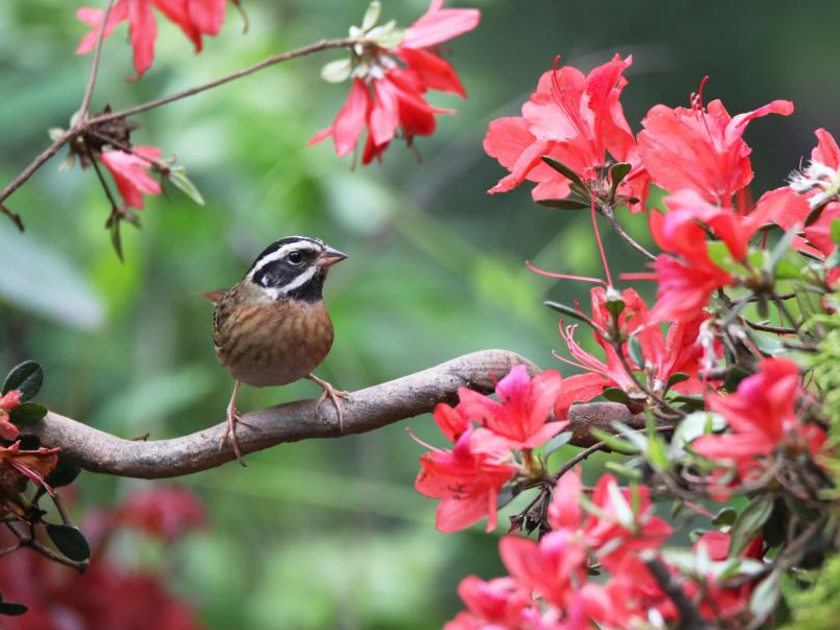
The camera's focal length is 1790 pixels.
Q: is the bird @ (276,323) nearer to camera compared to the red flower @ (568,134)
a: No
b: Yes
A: a: No
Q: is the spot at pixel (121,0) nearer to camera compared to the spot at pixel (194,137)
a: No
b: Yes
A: b: Yes
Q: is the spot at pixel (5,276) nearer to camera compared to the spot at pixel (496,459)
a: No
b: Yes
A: a: No
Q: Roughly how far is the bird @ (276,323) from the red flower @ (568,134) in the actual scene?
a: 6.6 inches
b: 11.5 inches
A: b: 11.5 inches
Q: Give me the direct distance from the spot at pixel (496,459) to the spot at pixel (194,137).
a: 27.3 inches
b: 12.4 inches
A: a: 27.3 inches
